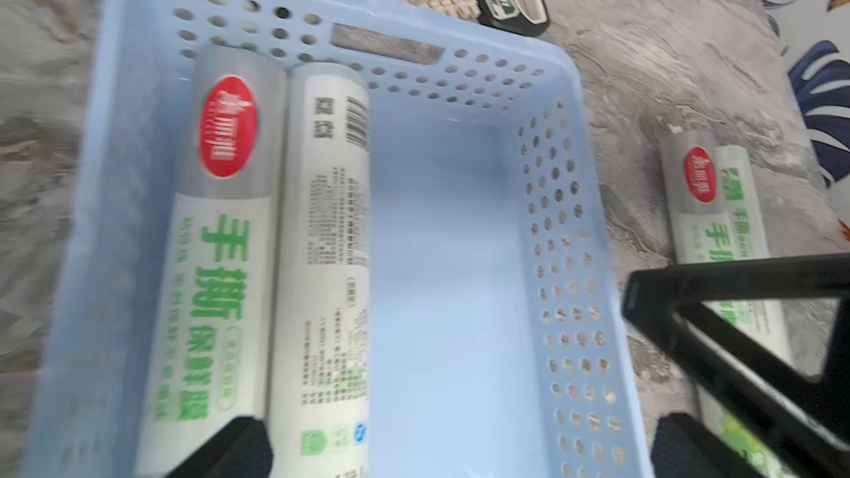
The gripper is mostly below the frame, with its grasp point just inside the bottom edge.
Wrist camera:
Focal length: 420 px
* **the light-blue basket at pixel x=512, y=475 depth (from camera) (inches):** 10.8
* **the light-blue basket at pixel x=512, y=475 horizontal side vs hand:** right
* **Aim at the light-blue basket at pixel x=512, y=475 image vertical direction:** down
